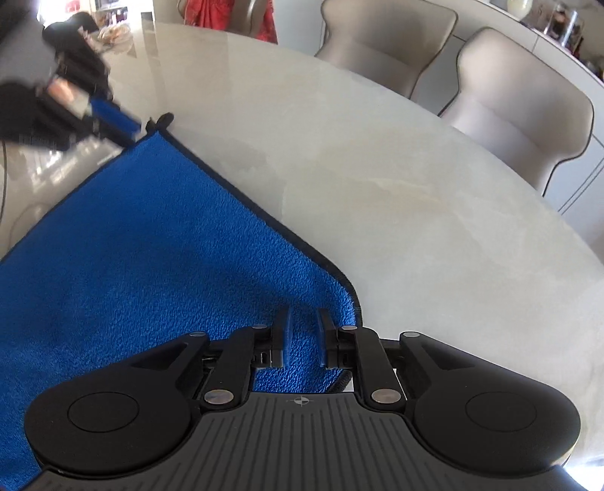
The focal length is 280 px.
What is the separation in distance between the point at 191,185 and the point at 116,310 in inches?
4.81

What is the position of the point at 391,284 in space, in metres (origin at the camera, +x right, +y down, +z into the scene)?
(0.065, 0.025, 0.201)

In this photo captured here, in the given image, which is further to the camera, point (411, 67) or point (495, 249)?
point (411, 67)

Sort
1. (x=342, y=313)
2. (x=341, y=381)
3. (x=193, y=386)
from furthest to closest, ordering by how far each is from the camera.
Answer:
(x=342, y=313), (x=341, y=381), (x=193, y=386)

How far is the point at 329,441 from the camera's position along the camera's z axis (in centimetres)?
4.4

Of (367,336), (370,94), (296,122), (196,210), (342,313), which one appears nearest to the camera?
(367,336)

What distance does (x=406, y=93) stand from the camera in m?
0.724

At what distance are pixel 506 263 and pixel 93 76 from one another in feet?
1.324

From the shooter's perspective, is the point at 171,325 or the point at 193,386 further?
the point at 171,325

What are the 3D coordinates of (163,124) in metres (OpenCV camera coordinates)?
(-0.157, -0.141, 0.265)

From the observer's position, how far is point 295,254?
8.20 inches

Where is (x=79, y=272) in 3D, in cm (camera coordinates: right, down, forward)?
(-18.2, 1.8, 17.4)

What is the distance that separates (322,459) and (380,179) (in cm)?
25.0

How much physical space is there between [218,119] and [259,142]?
2.74 inches

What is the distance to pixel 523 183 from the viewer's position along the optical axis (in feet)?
0.931

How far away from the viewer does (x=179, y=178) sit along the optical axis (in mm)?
231

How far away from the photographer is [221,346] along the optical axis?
0.280 ft

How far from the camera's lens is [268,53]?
40.6 centimetres

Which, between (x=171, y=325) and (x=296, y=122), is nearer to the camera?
(x=171, y=325)

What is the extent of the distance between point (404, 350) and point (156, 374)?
0.073 metres

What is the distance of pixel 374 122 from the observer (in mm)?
307

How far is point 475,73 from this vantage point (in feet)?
1.871

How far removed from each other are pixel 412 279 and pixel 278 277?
10.1 centimetres
